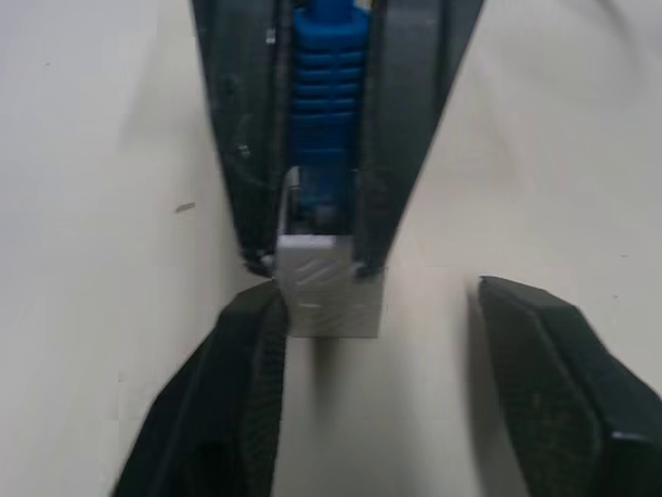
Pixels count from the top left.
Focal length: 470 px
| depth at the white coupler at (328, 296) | 0.09m |
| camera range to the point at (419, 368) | 0.10m |
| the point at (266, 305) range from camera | 0.08m |
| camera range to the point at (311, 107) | 0.07m |
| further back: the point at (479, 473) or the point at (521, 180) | the point at (521, 180) |
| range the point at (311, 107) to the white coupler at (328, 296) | 0.04m |
